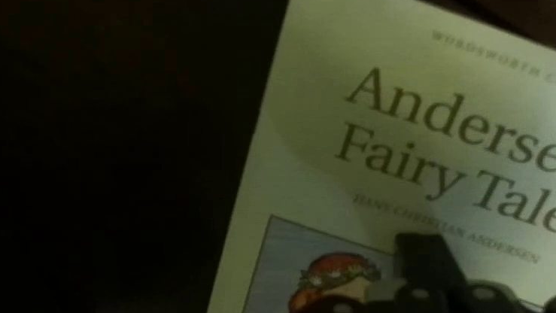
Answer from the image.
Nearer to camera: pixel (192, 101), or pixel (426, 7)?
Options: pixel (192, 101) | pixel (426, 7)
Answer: pixel (426, 7)
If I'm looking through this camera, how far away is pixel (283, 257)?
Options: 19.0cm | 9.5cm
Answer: 19.0cm
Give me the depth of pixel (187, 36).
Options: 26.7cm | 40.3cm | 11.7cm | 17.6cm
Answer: 17.6cm
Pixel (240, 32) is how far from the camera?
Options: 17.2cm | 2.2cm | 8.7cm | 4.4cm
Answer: 17.2cm
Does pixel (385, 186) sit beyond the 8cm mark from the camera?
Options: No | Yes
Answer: Yes
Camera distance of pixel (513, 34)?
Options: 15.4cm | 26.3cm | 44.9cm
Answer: 15.4cm
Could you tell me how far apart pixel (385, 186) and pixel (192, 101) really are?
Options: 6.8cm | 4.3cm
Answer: 6.8cm
